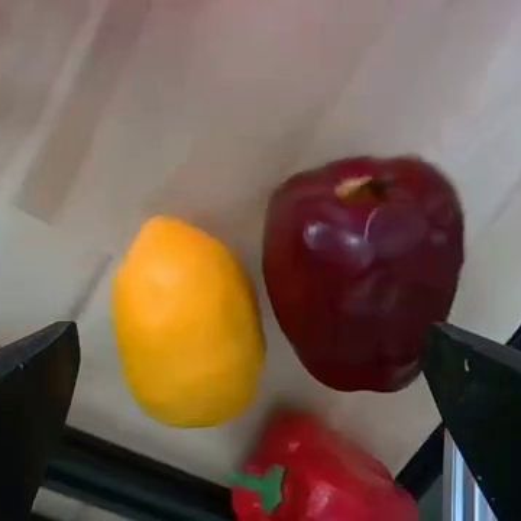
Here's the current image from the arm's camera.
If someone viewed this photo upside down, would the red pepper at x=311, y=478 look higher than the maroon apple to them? yes
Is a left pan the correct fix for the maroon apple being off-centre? no
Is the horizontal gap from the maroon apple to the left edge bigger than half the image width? yes
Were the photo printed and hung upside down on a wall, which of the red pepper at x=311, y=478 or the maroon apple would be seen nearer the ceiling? the red pepper
